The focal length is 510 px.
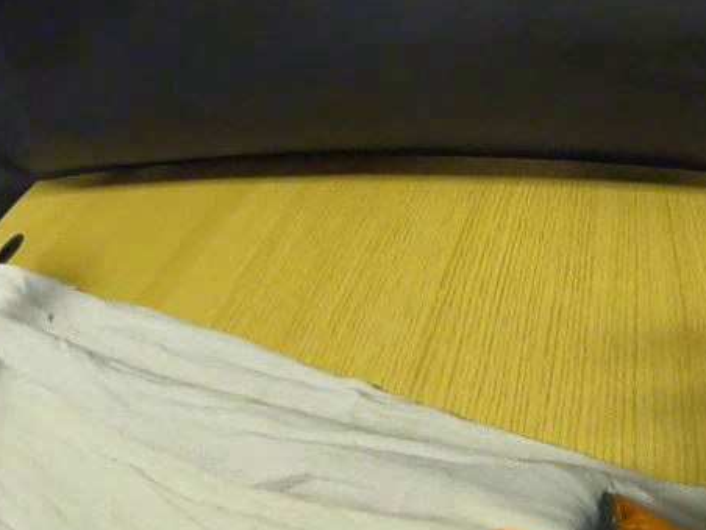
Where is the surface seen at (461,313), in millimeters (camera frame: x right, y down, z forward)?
(54, 27, 243)

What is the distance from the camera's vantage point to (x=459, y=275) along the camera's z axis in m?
0.262

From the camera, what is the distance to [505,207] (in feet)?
0.967

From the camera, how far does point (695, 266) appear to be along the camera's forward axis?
0.217 metres

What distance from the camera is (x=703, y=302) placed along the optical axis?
20.0cm

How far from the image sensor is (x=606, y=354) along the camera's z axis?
0.653 feet

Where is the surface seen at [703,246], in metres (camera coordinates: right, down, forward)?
(0.191, -0.015, 0.226)

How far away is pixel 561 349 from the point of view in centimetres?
20.9

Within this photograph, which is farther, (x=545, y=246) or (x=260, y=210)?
(x=260, y=210)

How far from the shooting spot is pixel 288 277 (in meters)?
0.300

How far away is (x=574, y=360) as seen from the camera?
0.203 meters

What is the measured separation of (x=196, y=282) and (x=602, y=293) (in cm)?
25.1

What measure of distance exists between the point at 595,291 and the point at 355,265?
0.447ft

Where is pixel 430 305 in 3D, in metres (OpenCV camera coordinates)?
(0.039, 0.023, 0.252)

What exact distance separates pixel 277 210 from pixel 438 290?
0.151 meters

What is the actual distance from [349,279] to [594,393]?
0.494ft

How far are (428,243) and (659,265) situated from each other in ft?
0.435

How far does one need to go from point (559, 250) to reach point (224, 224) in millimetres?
238

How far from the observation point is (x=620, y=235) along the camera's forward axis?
25.0cm
